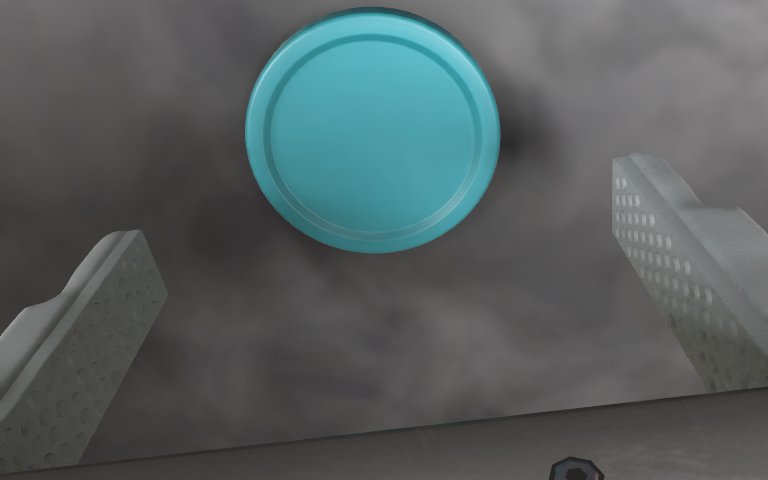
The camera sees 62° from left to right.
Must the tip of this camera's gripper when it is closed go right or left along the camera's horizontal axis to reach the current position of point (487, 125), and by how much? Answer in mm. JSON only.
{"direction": "right", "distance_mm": 30}

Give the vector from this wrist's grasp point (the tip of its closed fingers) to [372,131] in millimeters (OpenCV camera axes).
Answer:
(-1, -27, 21)

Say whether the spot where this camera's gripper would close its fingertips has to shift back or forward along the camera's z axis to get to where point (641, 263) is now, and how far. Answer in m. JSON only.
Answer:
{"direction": "back", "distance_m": 0.021}

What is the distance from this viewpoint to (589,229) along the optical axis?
19.7 cm

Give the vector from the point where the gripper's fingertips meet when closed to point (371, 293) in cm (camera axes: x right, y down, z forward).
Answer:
(-0.2, 2.0, 5.8)

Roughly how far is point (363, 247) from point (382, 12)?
0.223 feet

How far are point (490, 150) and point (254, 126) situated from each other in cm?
6.5

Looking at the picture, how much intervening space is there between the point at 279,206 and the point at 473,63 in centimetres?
6.8

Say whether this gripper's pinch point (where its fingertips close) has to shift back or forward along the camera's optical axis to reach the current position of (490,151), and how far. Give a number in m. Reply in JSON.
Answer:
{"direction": "forward", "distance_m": 0.022}

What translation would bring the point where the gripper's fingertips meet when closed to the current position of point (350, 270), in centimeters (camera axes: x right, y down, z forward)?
(-0.9, 1.2, 5.4)

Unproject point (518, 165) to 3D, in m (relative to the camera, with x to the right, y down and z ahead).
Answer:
(0.040, -0.022, 0.186)

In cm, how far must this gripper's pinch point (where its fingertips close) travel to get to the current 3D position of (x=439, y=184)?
3.7

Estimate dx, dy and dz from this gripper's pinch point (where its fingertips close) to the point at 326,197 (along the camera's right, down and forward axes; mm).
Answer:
(-15, -10, 32)

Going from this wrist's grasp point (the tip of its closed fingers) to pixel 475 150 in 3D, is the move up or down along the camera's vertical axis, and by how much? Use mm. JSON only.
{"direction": "up", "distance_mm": 22}

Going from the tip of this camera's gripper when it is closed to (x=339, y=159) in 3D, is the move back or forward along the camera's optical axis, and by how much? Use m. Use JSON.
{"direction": "forward", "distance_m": 0.026}

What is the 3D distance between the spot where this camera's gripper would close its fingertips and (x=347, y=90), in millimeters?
41

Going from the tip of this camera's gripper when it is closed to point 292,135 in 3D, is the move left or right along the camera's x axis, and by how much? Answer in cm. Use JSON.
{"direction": "left", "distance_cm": 2.3}

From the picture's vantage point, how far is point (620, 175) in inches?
5.42

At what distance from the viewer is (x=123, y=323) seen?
0.139m

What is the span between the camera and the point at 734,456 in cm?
5.6
